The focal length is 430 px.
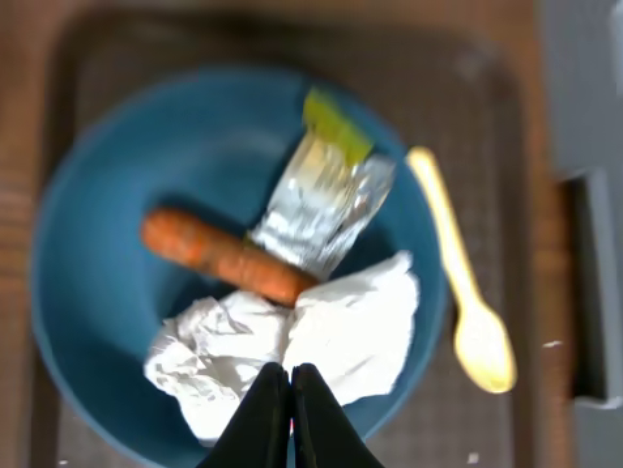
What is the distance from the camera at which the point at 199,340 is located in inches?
8.49

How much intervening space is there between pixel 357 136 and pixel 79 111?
164mm

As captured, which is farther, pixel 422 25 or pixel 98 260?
pixel 422 25

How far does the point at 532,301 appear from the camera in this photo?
292 mm

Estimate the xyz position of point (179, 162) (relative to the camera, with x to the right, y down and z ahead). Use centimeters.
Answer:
(-7.6, -4.1, 24.0)

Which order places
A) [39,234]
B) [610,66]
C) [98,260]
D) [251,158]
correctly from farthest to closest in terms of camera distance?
[610,66]
[251,158]
[98,260]
[39,234]

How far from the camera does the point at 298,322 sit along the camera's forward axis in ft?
0.698

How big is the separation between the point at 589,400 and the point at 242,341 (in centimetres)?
23.0

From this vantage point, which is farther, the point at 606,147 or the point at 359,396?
the point at 606,147

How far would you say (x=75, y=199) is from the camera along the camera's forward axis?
0.645 feet

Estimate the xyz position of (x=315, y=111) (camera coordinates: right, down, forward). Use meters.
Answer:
(0.002, -0.064, 0.224)

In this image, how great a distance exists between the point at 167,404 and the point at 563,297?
26.8cm

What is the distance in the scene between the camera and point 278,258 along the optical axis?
0.240 m

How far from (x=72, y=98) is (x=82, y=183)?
76 millimetres

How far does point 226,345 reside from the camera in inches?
8.77

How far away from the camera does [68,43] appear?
0.799 ft

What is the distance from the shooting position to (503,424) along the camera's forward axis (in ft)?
0.932
